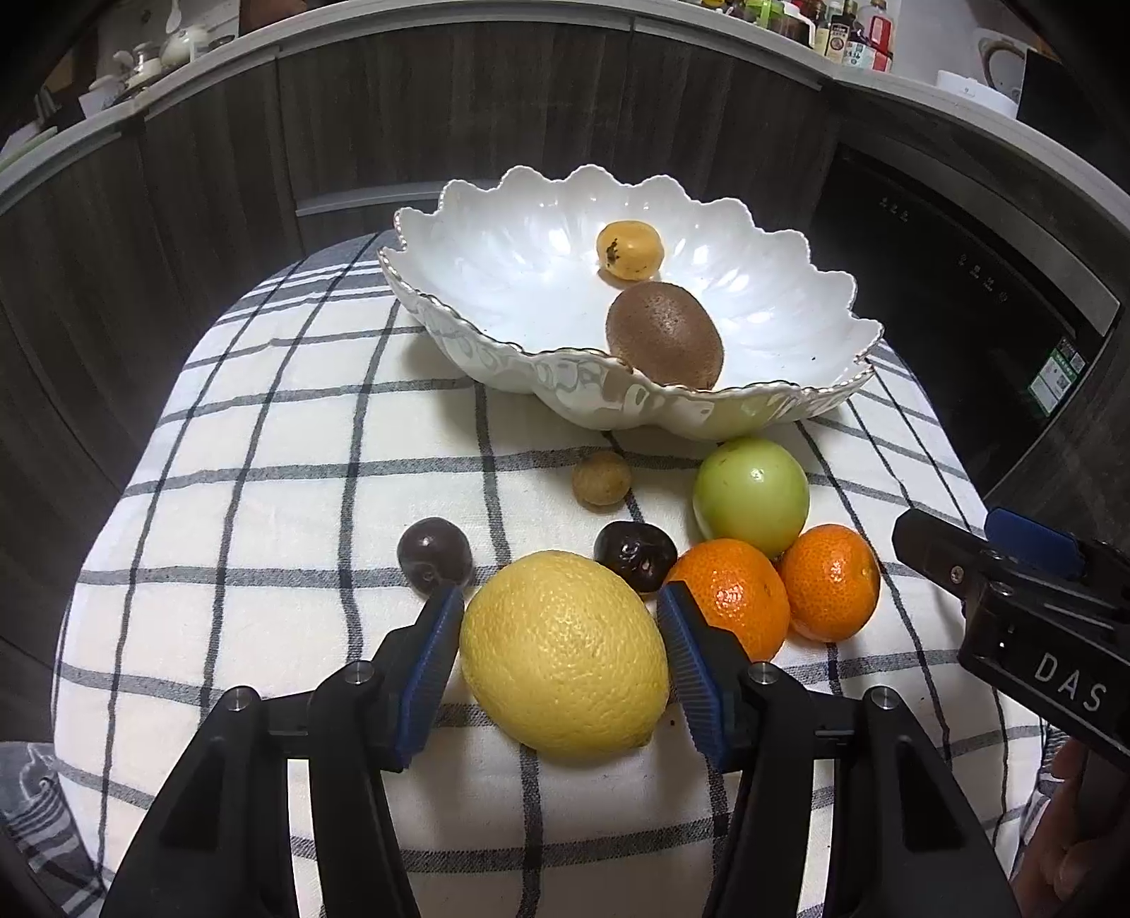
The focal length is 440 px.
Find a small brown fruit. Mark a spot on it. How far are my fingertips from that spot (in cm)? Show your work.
Where the fingertips would meet: at (559, 593), depth ≈ 13.1 cm
Small brown fruit: at (601, 479), depth ≈ 17.0 cm
Ahead = object depth - fingertip depth = 17.0 - 13.1 = 3.9 cm
Right of the fingertips ≈ 1.6 cm
Down from the fingertips ≈ -3.5 cm
Distance = sqrt(ahead^2 + right^2 + down^2) = sqrt(3.9^2 + 1.6^2 + (-3.5)^2) = 5.5 cm
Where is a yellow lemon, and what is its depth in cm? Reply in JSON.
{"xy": [565, 657], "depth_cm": 9.3}
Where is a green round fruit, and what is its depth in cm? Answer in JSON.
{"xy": [750, 494], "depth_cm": 14.2}
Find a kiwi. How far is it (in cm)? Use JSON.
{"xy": [664, 344], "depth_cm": 18.3}
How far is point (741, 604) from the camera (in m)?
0.12
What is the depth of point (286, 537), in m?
0.15
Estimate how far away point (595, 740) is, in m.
0.09
